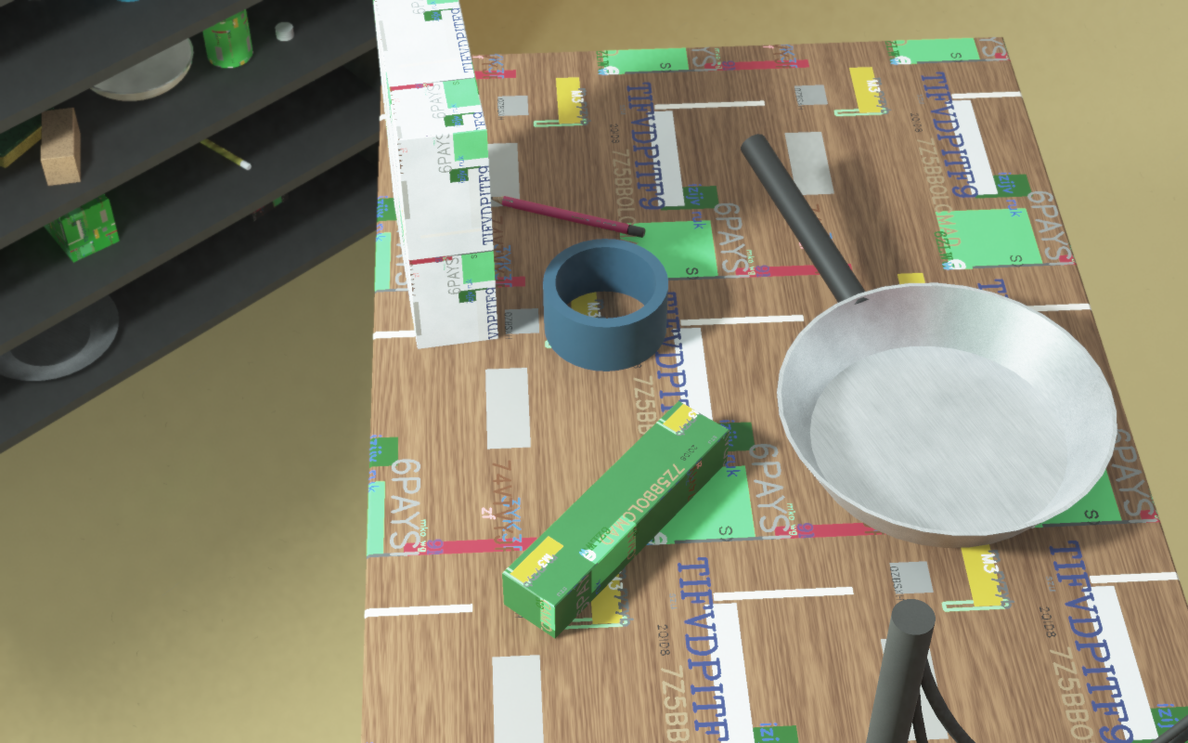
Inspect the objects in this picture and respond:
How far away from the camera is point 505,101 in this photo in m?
1.649

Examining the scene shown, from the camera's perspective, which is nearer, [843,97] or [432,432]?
[432,432]

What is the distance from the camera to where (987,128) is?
1.624 meters

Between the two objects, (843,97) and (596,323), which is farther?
(843,97)

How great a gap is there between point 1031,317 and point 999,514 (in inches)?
6.55

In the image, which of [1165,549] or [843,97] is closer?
[1165,549]

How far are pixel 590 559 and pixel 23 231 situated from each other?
1358 mm

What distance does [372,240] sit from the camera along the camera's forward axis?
2.860 metres

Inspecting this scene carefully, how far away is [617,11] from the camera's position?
324.1 cm

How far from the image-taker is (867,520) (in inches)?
51.83

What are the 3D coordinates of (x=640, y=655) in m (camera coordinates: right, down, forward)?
(0.031, 0.188, 1.262)

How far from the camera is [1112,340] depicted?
2720mm

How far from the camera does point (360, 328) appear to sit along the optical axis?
2.736 meters

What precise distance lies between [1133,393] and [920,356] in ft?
4.310

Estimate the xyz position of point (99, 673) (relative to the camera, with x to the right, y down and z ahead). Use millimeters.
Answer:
(-608, 371, 2339)

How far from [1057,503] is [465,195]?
0.467 meters

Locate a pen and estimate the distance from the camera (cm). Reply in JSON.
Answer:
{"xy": [571, 215], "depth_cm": 154.0}

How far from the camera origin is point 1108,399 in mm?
1356
